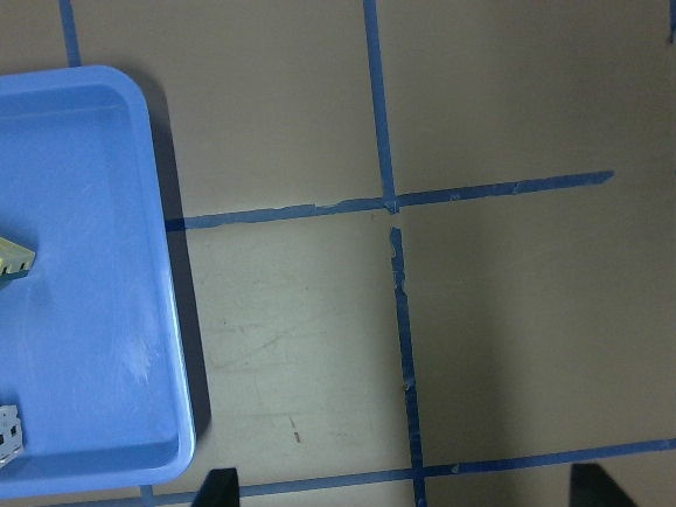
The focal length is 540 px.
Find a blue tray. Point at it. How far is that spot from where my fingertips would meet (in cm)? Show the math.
Where the fingertips would meet: pixel (400, 476), depth ≈ 16.0 cm
Blue tray: pixel (173, 349), depth ≈ 42.9 cm
Ahead = object depth - fingertip depth = 42.9 - 16.0 = 26.9 cm
Right of the fingertips ≈ -15.9 cm
Down from the fingertips ≈ -0.4 cm
Distance = √(ahead² + right² + down²) = √(26.9² + (-15.9)² + (-0.4)²) = 31.3 cm
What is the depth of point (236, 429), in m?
0.470
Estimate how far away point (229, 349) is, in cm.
46.0
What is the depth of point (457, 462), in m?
0.476
